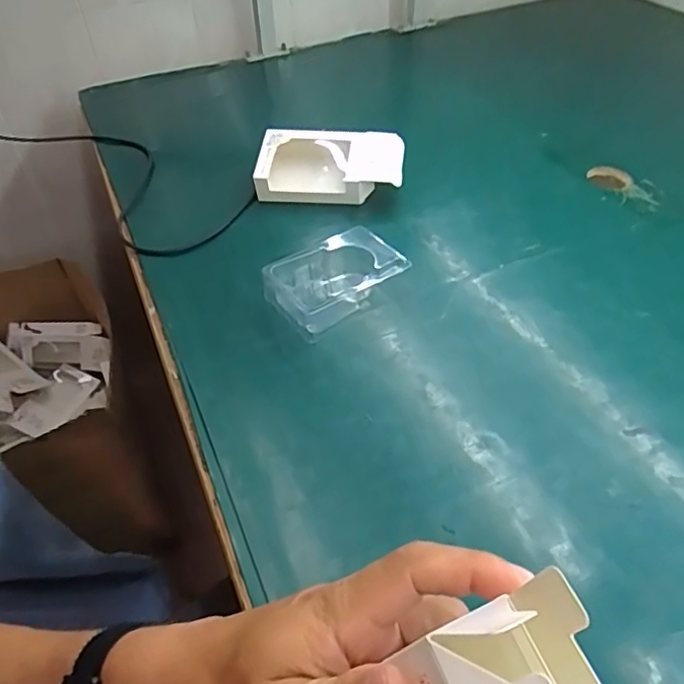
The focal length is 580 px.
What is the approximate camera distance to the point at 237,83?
1.197m

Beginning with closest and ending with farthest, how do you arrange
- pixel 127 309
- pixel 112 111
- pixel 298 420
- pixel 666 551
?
pixel 666 551 < pixel 298 420 < pixel 112 111 < pixel 127 309

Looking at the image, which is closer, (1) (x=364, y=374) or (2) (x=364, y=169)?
(1) (x=364, y=374)

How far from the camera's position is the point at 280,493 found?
18.13 inches

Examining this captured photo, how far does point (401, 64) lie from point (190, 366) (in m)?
0.985

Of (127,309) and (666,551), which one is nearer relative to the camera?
(666,551)

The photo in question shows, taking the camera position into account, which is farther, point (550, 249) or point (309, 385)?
point (550, 249)

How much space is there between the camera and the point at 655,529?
43.2cm

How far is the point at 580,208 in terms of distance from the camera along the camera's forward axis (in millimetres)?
745

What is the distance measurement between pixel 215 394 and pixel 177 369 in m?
0.052

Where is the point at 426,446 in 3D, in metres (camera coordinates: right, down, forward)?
(0.071, 0.087, 0.490)

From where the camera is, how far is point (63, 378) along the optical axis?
1.301 meters

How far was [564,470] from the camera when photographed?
468 mm

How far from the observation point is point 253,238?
2.326 feet

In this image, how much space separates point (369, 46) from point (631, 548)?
1135 millimetres

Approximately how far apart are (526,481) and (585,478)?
0.046m

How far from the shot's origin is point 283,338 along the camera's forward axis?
59.0 cm

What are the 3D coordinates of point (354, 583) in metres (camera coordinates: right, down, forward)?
(0.005, 0.096, 0.232)

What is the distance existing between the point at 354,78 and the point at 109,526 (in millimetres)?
1053

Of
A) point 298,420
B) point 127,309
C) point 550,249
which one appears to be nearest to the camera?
point 298,420

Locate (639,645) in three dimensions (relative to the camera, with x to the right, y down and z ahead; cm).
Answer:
(18.9, 19.3, 37.3)

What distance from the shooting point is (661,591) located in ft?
1.311

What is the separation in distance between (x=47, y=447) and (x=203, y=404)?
19.35 inches
